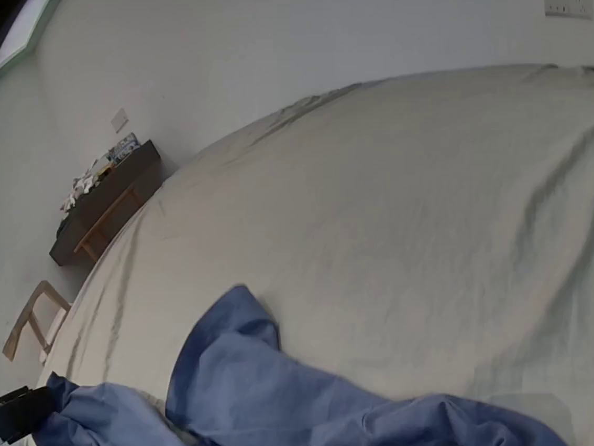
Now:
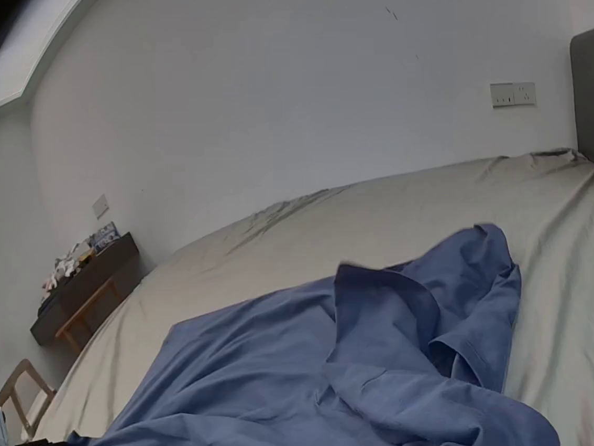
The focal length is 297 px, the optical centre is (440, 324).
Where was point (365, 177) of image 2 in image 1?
[401, 73]
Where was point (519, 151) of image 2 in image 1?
[570, 63]
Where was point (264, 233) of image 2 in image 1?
[290, 125]
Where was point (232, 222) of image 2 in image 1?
[258, 120]
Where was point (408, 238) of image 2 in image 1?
[442, 124]
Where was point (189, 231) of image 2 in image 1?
[212, 132]
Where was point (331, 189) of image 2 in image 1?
[363, 84]
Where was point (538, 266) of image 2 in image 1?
[580, 160]
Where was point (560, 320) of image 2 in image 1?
out of view
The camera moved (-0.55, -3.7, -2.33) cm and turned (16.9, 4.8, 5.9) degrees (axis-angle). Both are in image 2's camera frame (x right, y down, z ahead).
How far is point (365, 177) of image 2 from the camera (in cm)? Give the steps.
Match in image 1: (401, 73)
Lens distortion: too large to triangulate
Estimated depth ≈ 106.3 cm
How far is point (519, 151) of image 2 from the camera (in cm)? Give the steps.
Match in image 1: (570, 63)
Lens distortion: too large to triangulate
Estimated depth ≈ 104.0 cm
